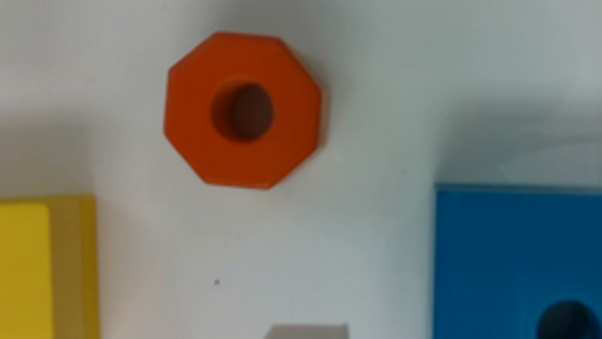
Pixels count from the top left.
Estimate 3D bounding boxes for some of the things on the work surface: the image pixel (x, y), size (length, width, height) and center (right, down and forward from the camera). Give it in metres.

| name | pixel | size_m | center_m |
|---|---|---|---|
| orange octagonal block | [241, 110] | [0.038, 0.038, 0.029] | [-0.013, -0.016, 0.216] |

